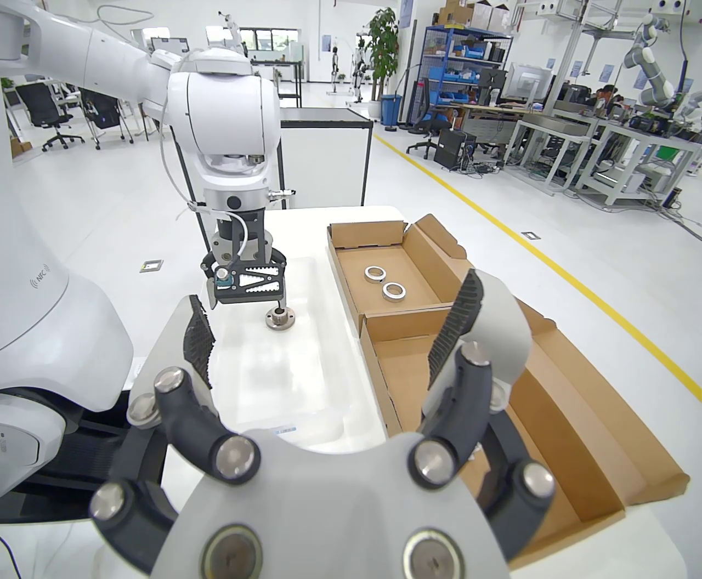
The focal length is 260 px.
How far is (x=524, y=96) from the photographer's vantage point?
3522mm

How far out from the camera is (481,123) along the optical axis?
11.503ft

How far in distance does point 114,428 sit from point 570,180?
4.562 m

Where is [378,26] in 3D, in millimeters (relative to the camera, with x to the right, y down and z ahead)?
(762, -4622, 4619)

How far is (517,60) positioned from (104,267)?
668.3 centimetres

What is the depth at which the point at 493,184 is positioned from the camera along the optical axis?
319.6cm

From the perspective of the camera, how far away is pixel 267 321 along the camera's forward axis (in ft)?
1.626

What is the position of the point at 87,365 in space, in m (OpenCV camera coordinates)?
(-0.350, 0.123, 0.358)

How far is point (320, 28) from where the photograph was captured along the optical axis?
15.678ft

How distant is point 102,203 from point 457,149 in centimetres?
390.4

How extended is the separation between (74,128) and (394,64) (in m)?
5.470

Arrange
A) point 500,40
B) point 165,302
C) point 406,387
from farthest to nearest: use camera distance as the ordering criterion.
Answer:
point 500,40
point 165,302
point 406,387

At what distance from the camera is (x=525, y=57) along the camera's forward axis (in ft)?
13.795

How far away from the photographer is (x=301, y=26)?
4.720 meters

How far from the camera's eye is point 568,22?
3.134 metres

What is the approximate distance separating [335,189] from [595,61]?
4.989m

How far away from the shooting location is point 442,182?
3159 mm

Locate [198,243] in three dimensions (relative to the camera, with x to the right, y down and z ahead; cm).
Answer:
(-96.5, -23.8, 183.4)

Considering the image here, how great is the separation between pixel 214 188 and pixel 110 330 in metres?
0.311

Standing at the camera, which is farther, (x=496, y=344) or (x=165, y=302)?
(x=165, y=302)

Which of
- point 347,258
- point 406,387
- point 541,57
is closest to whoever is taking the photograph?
point 406,387

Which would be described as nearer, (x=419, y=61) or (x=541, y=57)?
(x=541, y=57)

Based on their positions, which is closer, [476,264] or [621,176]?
[476,264]
